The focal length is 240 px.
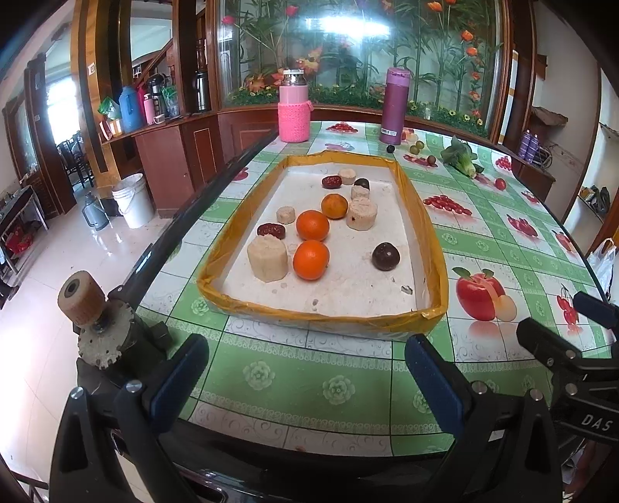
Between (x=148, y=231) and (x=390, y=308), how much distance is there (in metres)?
1.856

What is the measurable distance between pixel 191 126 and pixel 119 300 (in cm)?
144.1

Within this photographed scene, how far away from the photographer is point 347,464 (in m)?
0.104

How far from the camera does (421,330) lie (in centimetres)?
15.2

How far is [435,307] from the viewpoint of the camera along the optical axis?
0.147m

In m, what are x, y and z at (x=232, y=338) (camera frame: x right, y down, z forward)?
(-0.058, 0.057, 0.176)

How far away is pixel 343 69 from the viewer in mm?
1005

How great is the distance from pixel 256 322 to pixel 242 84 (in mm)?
1507

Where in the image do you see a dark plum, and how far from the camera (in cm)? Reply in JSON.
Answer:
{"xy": [386, 255], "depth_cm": 21.3}

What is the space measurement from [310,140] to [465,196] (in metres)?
0.384

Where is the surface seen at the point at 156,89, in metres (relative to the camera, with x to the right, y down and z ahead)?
(-1.056, -1.253, 1.073)

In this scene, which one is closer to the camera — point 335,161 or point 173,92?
point 335,161

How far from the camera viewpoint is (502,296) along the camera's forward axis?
0.202 metres

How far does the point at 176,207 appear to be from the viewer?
5.000 ft

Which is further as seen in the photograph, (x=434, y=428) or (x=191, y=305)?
(x=191, y=305)

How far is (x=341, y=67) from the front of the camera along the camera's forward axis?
99.8 centimetres

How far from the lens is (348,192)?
335 mm

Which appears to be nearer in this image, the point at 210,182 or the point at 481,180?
the point at 210,182

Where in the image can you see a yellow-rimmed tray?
[321, 313]
